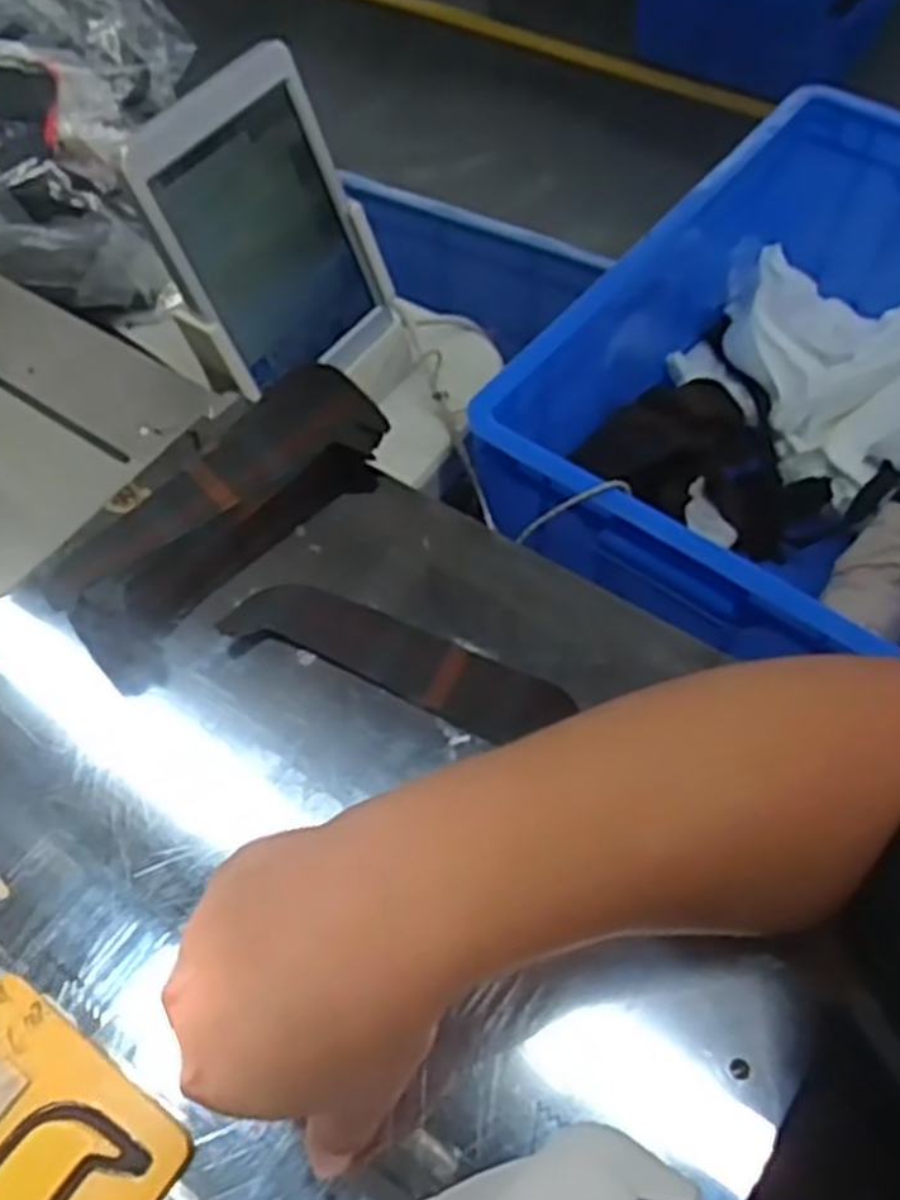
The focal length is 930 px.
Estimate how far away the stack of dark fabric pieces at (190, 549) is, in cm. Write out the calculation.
Edge pixels: (82, 644), (377, 405)
Actual size ≈ 21.3 cm
Apparent size = sqrt((377 - 82)^2 + (644 - 405)^2) = 380 px
Depth = focal length * actual size / apparent size = 930 * 21.3 / 380 = 52.1 cm
